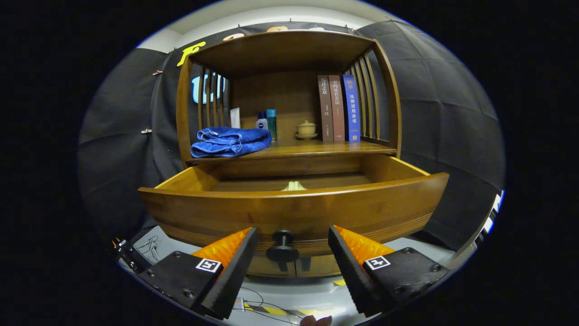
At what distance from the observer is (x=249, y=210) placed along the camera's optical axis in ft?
0.53

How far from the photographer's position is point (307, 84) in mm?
545

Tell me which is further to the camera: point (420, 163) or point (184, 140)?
point (420, 163)

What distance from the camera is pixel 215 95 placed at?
0.43 metres

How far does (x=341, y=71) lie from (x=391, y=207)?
67.5 centimetres

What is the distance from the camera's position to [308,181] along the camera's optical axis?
42.1 cm

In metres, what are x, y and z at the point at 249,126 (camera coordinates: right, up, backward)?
(-0.195, 0.221, -0.621)

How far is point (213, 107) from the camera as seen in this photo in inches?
17.42

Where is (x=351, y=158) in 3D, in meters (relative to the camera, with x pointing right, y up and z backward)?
(0.183, 0.039, -0.440)

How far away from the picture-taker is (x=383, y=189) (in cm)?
15.4

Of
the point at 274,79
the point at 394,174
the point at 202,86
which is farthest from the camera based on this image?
the point at 274,79

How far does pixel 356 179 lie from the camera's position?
15.89 inches

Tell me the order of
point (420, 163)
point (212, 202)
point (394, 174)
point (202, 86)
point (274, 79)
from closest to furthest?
1. point (212, 202)
2. point (394, 174)
3. point (202, 86)
4. point (274, 79)
5. point (420, 163)

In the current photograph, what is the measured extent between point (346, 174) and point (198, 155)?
0.44 metres

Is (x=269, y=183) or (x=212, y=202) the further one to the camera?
(x=269, y=183)

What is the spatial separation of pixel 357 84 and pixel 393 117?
256mm

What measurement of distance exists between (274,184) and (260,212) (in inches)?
10.25

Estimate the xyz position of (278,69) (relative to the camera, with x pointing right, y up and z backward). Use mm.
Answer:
(-62, 487, -490)

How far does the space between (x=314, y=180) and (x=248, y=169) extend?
0.21m

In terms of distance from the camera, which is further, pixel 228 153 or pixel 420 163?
pixel 420 163

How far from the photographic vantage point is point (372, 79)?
0.32 metres

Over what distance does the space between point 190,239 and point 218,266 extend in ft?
0.61

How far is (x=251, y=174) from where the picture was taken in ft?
1.53
